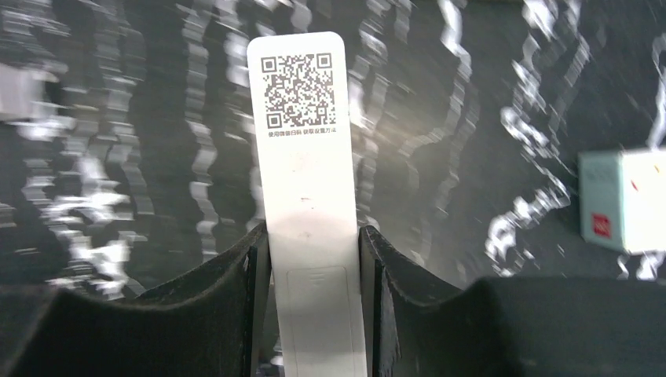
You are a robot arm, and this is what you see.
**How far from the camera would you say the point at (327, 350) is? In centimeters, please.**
~14.9 cm.

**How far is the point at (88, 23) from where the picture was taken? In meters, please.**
~0.191 m.

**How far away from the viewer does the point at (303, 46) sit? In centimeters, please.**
~12.0 cm.

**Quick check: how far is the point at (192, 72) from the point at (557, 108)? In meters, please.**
~0.225 m.

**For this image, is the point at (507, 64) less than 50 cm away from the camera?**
Yes.

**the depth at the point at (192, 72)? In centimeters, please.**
~19.7 cm.

